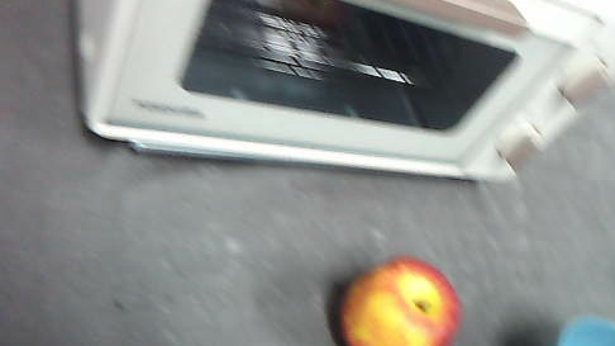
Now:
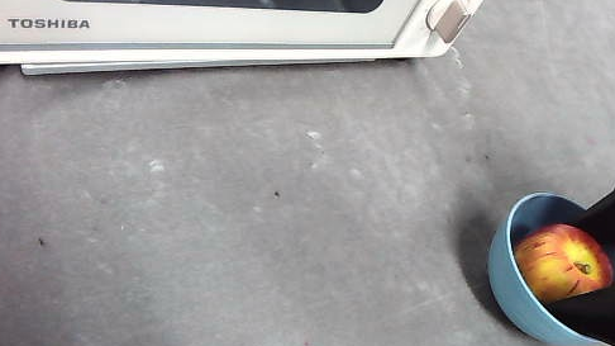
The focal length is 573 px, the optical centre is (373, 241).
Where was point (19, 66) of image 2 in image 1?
[130, 142]
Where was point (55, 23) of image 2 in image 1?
[171, 109]
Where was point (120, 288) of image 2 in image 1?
out of view
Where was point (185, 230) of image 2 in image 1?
[250, 310]
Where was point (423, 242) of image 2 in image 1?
out of view
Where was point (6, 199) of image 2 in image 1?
[96, 259]
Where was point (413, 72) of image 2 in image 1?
[474, 191]
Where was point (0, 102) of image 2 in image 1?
[106, 171]
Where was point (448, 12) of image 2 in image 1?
[516, 140]
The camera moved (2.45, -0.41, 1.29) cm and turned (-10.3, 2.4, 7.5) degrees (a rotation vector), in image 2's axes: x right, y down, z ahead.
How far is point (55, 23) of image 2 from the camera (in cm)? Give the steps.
Same point in image 1: (171, 109)
Lens distortion: small
Corrected for the turn = (171, 109) rotated by (10.3, -2.4, -7.5) degrees = (107, 24)
Disparity in x = 107 - 55 = 52 px
Pixels from centre = 107 - 373 = -266 px
Depth = (focal length × move right - pixels from centre × move ahead) / disparity = (573 × 2.45 - (-266) × 1.29) / 52 = (1403.85 - (-343.14)) / 52 = 1746.99 / 52 = 33.6 cm
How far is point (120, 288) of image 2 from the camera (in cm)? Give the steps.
Same point in image 1: out of view, so can't triangulate
Estimated depth ≈ 32.9 cm
